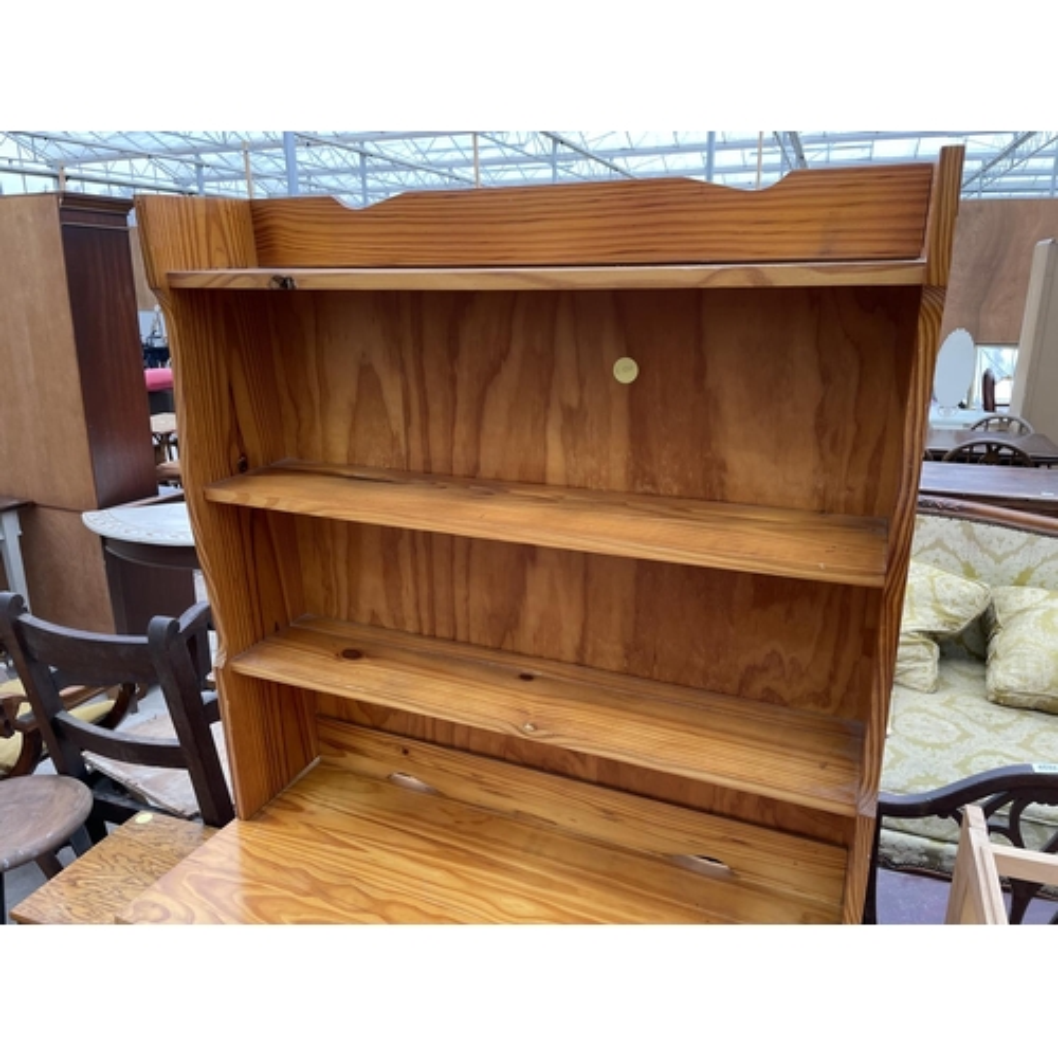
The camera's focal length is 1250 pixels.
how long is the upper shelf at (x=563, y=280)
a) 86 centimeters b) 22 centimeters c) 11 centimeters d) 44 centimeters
a)
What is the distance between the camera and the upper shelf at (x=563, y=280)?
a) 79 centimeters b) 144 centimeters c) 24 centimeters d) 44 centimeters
b)
